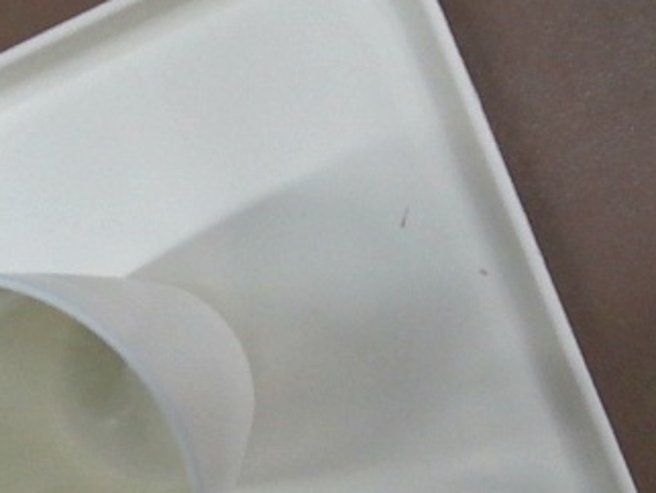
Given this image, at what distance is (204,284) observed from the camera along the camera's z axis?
0.651 ft

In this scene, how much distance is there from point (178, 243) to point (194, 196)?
1.3cm

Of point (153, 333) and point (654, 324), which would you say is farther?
point (654, 324)

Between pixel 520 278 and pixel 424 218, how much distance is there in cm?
2.7

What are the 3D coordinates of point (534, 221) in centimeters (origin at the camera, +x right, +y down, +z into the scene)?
(5.0, -0.6, 19.2)

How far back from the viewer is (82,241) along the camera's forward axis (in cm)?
20.1

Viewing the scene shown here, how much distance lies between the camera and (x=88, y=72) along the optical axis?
199 millimetres

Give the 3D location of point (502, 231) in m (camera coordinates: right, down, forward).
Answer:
(0.041, -0.004, 0.188)

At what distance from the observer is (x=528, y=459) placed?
19.1cm

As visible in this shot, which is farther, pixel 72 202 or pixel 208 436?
pixel 72 202

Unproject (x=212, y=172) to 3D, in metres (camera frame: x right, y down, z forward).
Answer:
(-0.029, -0.019, 0.197)

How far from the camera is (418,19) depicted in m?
0.186

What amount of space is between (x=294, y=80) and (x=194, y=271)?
0.177 feet

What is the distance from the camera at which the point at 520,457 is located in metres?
0.191

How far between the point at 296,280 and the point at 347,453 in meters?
0.045

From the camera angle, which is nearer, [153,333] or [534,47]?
[153,333]

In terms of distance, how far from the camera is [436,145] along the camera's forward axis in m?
0.191

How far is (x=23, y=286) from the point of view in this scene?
14.2cm

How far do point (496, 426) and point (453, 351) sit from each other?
2.1cm

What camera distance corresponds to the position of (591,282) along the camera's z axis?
191 millimetres

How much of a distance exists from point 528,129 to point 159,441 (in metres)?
0.120
